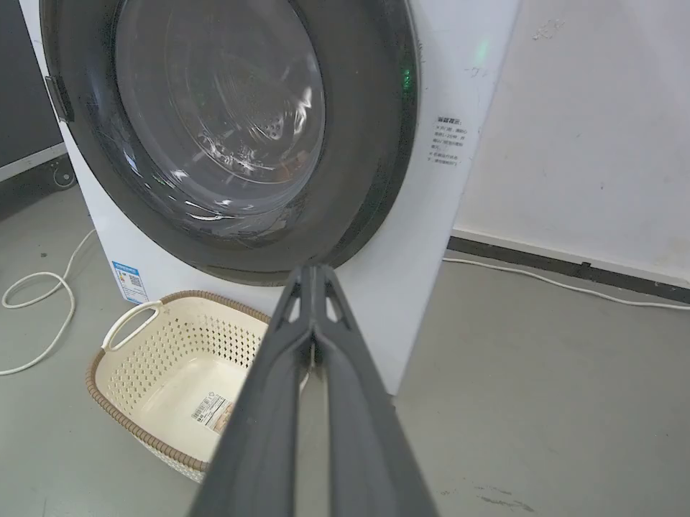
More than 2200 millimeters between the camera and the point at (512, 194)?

no

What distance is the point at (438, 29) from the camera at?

314 millimeters

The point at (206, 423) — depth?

570 millimeters

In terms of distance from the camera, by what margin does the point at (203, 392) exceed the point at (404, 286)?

132 millimeters

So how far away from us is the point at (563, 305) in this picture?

903 millimeters

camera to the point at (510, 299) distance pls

904 millimeters

